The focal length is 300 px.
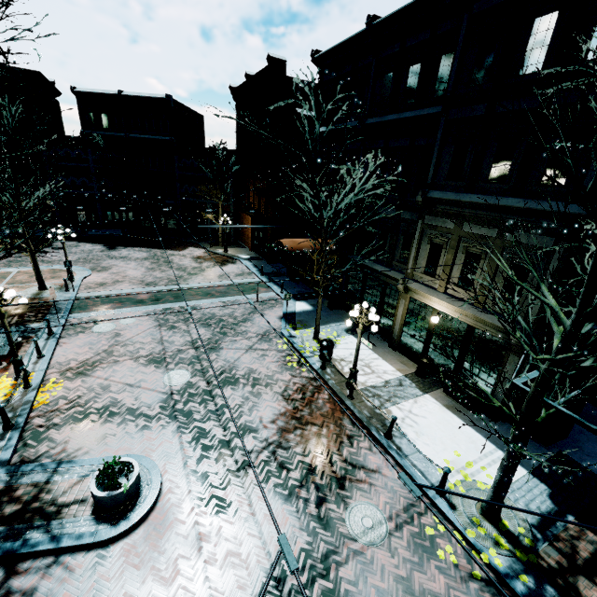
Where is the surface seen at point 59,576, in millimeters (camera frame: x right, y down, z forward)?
(-4775, 5557, 5957)

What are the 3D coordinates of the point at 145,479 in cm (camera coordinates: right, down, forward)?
(-397, 472, 777)

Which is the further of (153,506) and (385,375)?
(385,375)

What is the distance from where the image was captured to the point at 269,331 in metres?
15.9

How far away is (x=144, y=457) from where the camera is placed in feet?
27.4

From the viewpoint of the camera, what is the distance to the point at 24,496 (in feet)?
23.6

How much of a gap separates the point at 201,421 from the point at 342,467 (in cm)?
476

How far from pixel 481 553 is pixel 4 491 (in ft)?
37.4

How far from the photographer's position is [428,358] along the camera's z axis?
12672 millimetres

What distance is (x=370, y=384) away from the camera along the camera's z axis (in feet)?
39.8

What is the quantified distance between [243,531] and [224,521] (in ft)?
1.73

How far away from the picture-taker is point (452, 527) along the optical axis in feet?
24.3

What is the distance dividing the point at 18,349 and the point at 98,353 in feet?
10.3

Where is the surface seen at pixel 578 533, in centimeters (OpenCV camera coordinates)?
(694, 581, 739)

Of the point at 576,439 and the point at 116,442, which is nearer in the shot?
the point at 116,442

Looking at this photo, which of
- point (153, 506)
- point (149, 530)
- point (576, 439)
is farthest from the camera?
point (576, 439)

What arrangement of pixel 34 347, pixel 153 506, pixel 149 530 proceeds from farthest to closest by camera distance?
pixel 34 347 → pixel 153 506 → pixel 149 530

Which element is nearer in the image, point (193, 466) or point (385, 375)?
point (193, 466)

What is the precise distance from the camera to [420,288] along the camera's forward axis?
12.7 meters

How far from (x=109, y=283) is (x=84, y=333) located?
720 centimetres

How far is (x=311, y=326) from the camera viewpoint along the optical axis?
16.5 metres

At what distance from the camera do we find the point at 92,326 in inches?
588

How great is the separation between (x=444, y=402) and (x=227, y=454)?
8190mm
